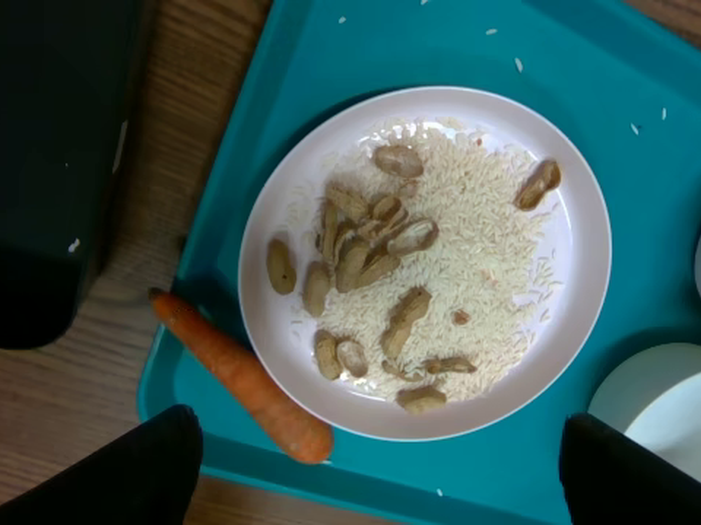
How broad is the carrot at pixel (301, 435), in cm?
roughly 1.9cm
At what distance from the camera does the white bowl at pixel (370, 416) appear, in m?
roughly 0.262m
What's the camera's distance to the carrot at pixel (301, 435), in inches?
roughly 9.6in
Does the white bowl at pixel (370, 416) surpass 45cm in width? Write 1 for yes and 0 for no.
0
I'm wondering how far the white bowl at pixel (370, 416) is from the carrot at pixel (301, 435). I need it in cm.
roughly 3.9cm
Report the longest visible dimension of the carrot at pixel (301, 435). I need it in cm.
roughly 12.4cm
